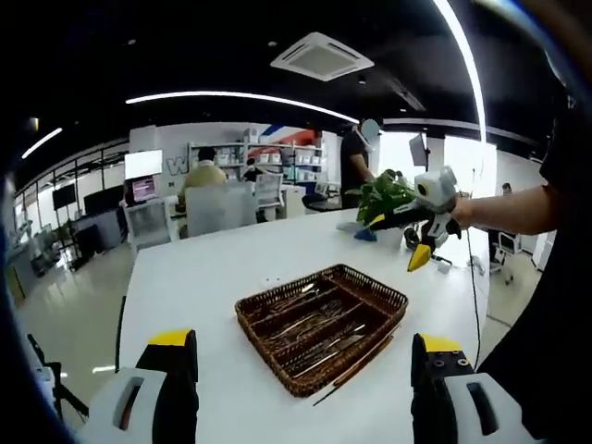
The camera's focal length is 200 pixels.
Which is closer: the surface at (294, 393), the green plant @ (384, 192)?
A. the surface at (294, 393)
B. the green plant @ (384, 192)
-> A
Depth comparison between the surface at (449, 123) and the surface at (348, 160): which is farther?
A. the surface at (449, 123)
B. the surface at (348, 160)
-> A
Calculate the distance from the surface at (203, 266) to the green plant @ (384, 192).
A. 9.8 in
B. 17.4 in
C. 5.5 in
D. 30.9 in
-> D
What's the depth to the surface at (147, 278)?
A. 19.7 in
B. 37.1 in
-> A
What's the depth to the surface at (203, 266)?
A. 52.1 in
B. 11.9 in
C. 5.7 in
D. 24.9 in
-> D
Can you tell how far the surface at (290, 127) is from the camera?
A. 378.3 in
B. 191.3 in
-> B
